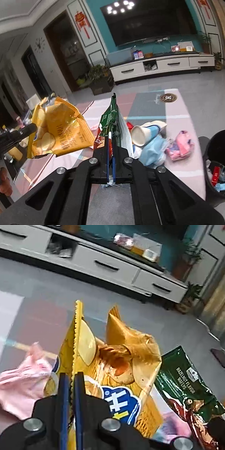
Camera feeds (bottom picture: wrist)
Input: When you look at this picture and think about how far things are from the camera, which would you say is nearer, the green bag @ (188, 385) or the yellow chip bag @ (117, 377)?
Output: yellow chip bag
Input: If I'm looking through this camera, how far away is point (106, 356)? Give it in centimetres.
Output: 16.3
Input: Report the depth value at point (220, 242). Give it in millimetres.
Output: 2406
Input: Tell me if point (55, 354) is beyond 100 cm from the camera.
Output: Nope
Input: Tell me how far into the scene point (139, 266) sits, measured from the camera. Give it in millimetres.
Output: 2042
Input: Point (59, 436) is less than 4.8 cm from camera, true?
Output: Nope
